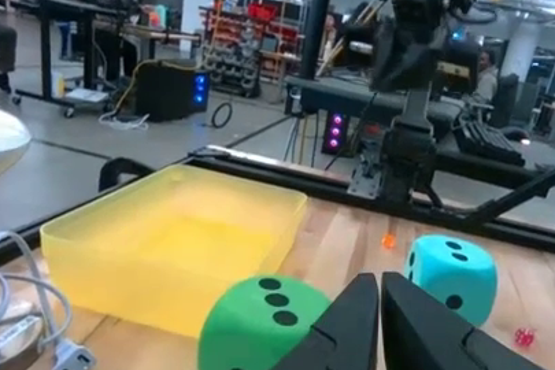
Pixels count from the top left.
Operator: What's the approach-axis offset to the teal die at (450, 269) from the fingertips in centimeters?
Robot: 28.3 cm.
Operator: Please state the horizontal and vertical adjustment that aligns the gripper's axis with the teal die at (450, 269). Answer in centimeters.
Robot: Right by 9.4 cm, down by 14.1 cm.
